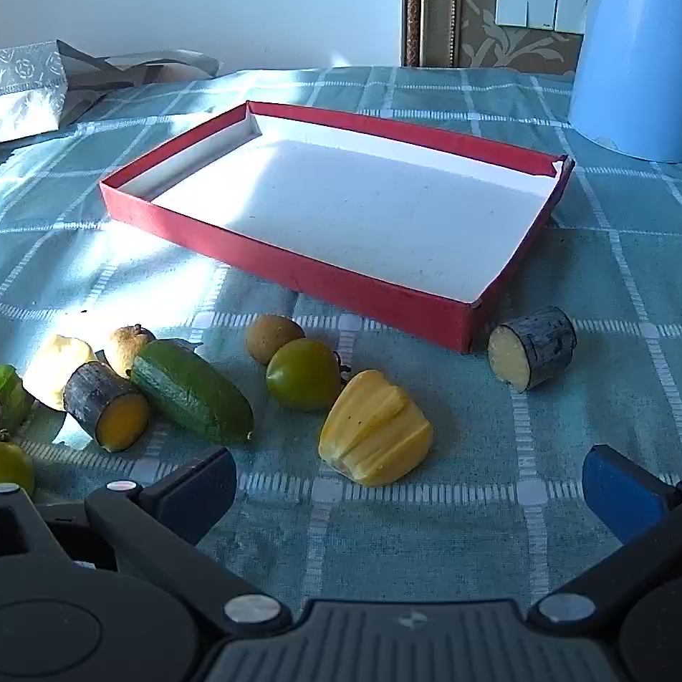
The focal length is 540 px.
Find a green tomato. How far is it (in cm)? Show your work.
Pixel: (301, 377)
Opposite edges: (265, 376), (340, 372)
Span in pixels = √((340 − 265)² + (376 − 372)²) = 75 px
Real span ≈ 3.5 cm
Depth = focal length × real span / span in pixels = 540 × 3.5 / 75 = 25.2 cm
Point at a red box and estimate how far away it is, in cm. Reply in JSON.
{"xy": [445, 213], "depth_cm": 38.0}
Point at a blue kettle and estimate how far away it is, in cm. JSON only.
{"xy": [648, 96], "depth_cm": 44.9}
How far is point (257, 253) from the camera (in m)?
0.305
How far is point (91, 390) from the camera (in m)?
0.220
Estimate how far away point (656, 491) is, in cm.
9.3
